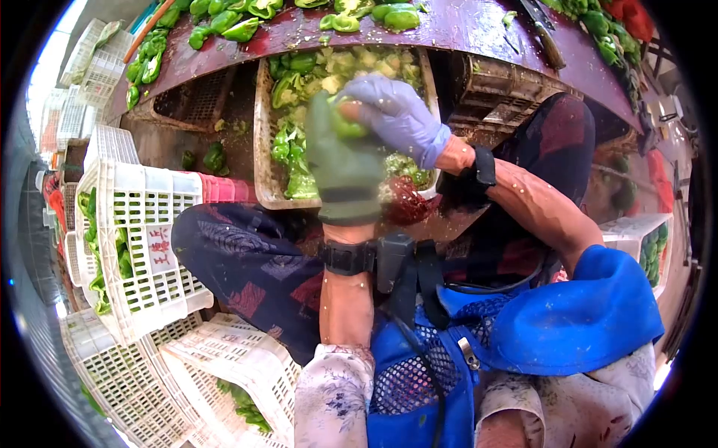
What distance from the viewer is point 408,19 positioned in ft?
0.90

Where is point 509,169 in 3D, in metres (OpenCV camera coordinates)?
(0.169, -0.045, 0.213)

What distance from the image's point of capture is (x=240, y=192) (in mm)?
644

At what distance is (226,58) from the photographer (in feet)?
1.17

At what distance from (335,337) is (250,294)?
12.7cm

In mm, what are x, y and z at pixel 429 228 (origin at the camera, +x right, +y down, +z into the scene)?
(209, 53, 646)

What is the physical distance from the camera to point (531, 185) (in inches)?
7.73

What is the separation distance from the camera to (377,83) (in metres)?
0.21

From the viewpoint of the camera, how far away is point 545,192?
189 mm

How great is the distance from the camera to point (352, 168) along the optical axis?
222 mm

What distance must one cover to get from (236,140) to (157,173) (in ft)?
1.46

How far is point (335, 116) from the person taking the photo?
0.723ft

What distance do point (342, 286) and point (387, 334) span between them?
0.311ft

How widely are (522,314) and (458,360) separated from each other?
63 millimetres

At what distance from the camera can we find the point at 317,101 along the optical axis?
0.22 metres

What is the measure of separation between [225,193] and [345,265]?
1.623ft

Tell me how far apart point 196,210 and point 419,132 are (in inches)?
12.27

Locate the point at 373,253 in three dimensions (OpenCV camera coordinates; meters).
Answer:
(0.017, 0.045, 0.233)
